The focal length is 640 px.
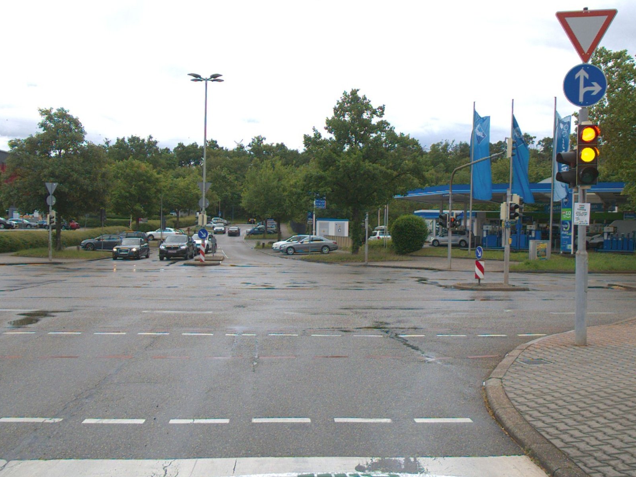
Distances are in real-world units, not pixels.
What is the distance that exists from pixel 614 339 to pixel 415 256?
3652cm

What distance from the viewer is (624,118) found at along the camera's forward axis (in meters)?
33.7

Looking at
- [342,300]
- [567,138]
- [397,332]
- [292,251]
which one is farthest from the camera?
[292,251]

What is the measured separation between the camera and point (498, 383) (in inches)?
267

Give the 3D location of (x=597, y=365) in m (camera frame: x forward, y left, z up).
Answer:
(7.62, -3.30, -1.43)

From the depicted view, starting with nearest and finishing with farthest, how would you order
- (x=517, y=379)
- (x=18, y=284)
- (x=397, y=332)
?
(x=517, y=379), (x=397, y=332), (x=18, y=284)

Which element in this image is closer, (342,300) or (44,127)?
(342,300)

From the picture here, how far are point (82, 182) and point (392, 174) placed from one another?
68.7ft

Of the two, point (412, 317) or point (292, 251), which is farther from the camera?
point (292, 251)

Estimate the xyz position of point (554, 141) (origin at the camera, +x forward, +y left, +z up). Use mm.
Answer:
(42010, -15417, 6049)

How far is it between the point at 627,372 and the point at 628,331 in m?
3.73

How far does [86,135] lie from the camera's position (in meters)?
45.9

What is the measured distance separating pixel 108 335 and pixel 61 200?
120ft

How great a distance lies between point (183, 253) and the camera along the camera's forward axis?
4192 centimetres

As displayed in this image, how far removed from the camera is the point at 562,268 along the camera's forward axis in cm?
3457

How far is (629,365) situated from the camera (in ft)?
24.6

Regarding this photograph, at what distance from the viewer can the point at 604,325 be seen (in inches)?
450

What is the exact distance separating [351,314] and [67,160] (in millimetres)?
34394

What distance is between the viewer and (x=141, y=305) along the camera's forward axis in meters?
14.5

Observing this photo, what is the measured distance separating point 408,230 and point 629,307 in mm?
33090

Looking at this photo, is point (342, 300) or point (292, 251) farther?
point (292, 251)

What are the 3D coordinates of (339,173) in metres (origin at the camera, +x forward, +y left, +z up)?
(42.62, -1.40, 4.12)

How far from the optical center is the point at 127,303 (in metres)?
14.8
